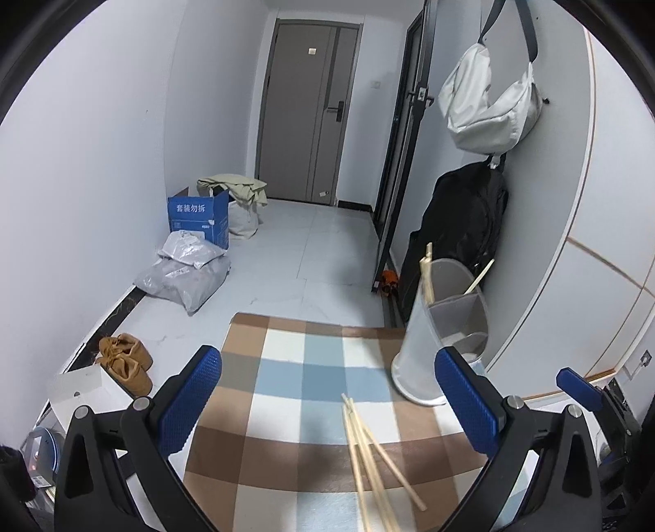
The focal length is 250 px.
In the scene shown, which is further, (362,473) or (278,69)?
(278,69)

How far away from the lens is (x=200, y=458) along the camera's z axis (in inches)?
7.81

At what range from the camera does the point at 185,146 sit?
112.7 centimetres

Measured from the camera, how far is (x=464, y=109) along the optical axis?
38.7 centimetres

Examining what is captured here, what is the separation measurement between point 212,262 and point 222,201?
1.166 ft

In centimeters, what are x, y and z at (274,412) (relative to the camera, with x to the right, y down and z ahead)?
(-6.5, 16.4, 27.5)

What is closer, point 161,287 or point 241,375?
point 241,375

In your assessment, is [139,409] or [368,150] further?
[368,150]

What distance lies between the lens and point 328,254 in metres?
1.59

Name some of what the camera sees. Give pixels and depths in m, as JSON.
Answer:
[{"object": "checked cloth", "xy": [295, 393], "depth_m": 0.305}, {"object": "blue box", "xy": [199, 215], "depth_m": 1.136}, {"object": "black bag", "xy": [463, 233], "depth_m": 0.498}, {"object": "white divided utensil holder", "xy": [444, 327], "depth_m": 0.293}]

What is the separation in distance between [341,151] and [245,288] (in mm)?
1753

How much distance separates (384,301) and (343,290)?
21.3 centimetres

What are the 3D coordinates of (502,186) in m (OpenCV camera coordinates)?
(0.415, -0.219, 0.460)

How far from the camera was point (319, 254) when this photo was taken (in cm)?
158.5

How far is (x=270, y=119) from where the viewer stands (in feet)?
6.71

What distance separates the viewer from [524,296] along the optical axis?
1.382 ft

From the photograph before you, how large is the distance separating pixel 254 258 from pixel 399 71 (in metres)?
2.17

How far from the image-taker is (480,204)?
0.46 m
